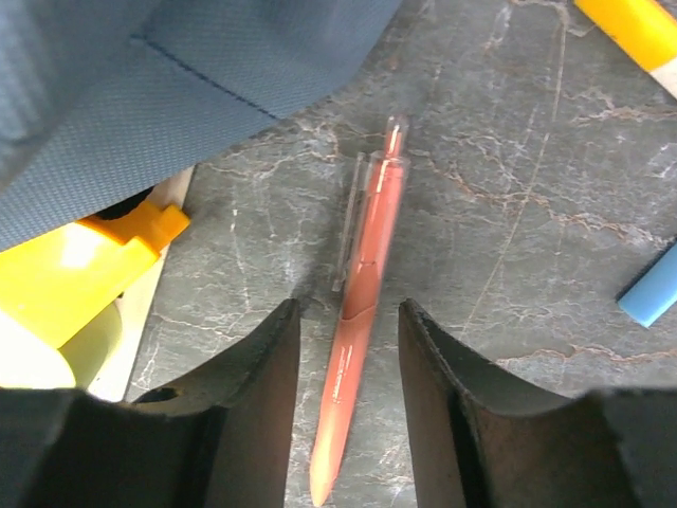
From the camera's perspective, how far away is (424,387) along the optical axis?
92 millimetres

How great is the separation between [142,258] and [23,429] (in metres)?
0.083

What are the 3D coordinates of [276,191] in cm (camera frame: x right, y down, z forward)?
(-1.9, -1.9, 13.9)

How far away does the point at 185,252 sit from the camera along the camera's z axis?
0.145m

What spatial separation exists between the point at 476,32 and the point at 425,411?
0.102 meters

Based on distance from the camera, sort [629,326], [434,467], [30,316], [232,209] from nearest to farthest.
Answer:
1. [434,467]
2. [30,316]
3. [232,209]
4. [629,326]

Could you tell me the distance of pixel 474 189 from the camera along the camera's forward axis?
0.466 ft

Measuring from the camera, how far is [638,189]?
0.474ft

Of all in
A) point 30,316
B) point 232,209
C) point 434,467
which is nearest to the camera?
point 434,467

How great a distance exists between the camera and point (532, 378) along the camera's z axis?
169mm

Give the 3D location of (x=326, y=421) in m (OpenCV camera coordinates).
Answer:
(-0.004, 0.061, 0.167)

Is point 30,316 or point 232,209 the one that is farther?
point 232,209

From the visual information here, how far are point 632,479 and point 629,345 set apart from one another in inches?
6.46

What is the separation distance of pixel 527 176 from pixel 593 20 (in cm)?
4.5

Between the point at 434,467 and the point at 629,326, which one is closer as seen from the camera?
the point at 434,467

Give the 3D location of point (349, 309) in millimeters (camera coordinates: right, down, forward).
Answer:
(4, 18, 152)

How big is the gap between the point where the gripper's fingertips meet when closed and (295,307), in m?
0.021

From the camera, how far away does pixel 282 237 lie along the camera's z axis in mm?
145

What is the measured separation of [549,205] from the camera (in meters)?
0.145

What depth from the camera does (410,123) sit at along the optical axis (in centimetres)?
13.4

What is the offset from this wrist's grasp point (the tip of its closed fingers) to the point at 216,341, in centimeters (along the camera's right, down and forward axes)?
(-4.5, 1.2, 0.8)

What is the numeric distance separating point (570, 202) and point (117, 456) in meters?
0.145

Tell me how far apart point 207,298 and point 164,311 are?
0.050 ft

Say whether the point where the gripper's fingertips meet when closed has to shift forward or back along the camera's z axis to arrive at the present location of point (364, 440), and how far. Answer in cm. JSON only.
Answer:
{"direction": "forward", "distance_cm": 2.7}

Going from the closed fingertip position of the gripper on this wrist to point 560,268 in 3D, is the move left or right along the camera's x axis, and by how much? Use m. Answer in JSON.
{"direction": "right", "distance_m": 0.072}

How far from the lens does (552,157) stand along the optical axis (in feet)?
0.457

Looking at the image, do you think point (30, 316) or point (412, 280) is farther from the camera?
point (412, 280)
